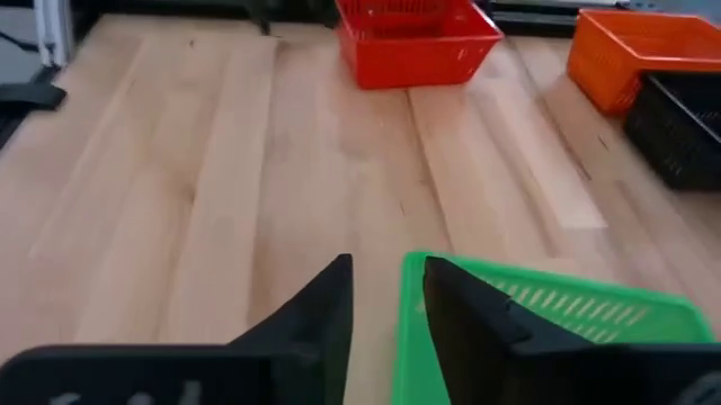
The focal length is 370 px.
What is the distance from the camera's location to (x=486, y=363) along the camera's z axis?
68 mm

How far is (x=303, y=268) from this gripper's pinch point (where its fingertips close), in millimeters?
136

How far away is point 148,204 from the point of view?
25.4 cm

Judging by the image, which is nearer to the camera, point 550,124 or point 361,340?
point 361,340

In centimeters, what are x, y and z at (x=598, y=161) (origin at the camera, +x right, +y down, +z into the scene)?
(22.2, -4.0, 33.4)

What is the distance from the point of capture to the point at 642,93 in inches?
13.23

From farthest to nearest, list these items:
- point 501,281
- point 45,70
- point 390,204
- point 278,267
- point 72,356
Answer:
point 45,70 → point 390,204 → point 278,267 → point 501,281 → point 72,356

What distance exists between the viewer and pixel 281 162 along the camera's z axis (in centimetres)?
29.2

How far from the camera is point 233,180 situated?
0.902 ft

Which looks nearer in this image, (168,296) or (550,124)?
(168,296)

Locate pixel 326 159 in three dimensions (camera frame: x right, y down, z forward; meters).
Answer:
(-0.026, -0.037, 0.300)

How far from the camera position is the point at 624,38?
0.422 m

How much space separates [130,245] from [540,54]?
0.482 m

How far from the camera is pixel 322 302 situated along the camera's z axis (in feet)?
0.240

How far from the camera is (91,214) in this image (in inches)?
9.59

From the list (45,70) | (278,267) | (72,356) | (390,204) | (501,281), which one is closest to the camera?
(72,356)

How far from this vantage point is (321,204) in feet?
0.885

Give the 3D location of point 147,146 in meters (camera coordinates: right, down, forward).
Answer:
(-0.166, -0.046, 0.287)

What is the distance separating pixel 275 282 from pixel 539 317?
0.596 feet

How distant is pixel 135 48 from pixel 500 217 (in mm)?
386

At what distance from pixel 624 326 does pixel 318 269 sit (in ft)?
0.580

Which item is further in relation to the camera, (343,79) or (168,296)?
(343,79)

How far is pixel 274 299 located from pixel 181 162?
13.8 cm

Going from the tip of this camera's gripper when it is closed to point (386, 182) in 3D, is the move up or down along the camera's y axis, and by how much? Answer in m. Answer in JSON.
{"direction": "up", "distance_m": 0.036}

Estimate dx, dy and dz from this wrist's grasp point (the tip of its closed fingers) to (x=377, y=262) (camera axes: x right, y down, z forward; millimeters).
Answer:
(3, 20, 134)

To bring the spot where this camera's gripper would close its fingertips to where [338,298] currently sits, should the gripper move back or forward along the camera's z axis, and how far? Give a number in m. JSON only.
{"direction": "back", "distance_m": 0.034}

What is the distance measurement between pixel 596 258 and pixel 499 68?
251 mm
